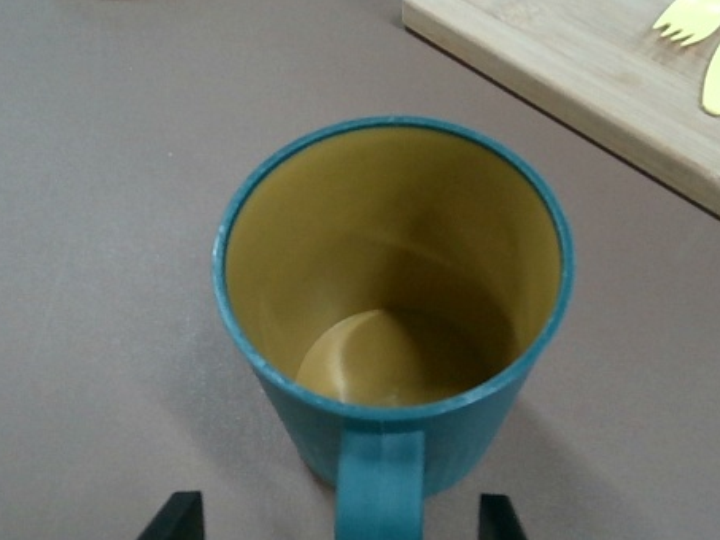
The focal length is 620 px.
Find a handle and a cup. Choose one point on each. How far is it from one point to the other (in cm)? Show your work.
Handle: at (379, 507), depth: about 12.2 cm
Cup: at (393, 266), depth: about 21.3 cm
Gap in the image plane: about 5.4 cm
Depth gap = 21.3 - 12.2 = 9.1 cm
Straight-line distance = sqrt(gap in the image plane^2 + depth gap^2) = sqrt(5.4^2 + 9.1^2) = 10.6 cm
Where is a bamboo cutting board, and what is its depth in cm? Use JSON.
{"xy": [552, 8], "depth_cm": 31.3}
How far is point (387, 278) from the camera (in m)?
0.220
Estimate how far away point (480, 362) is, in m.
0.228
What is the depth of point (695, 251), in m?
0.254
